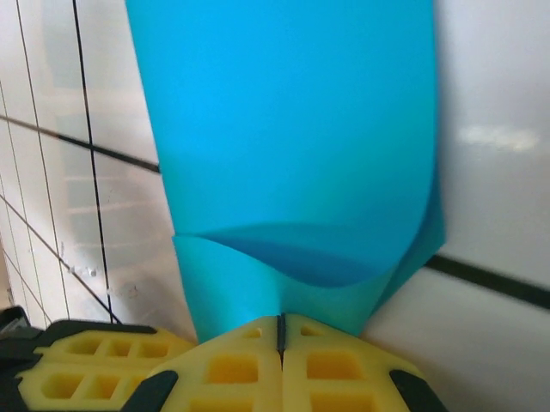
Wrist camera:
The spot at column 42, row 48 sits 19.8 centimeters from the camera.
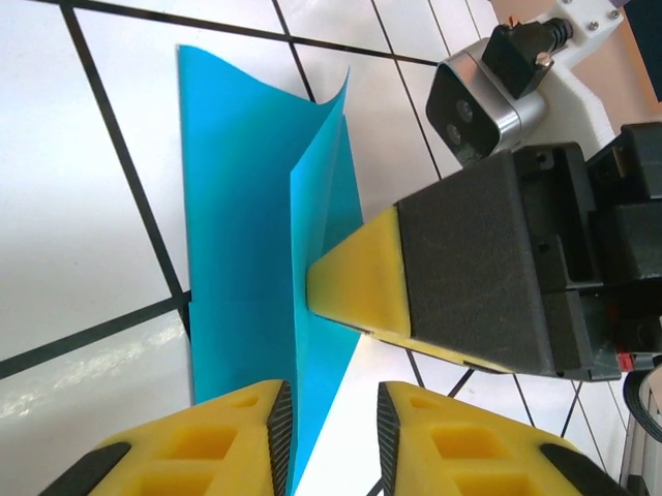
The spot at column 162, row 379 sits 11.8 centimeters from the camera.
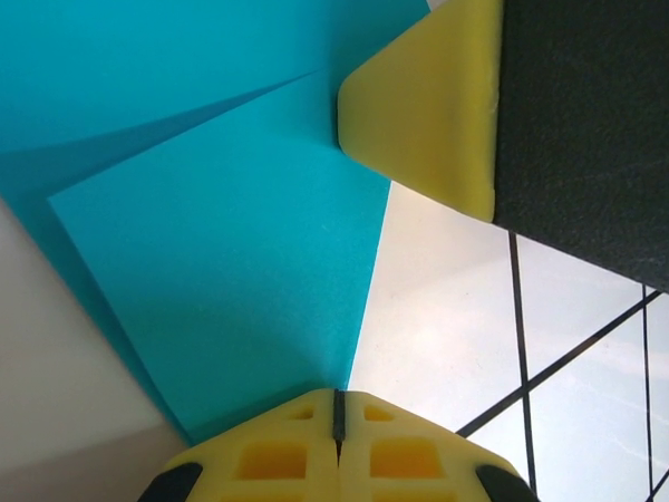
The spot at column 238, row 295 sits 8.3 centimeters from the camera.
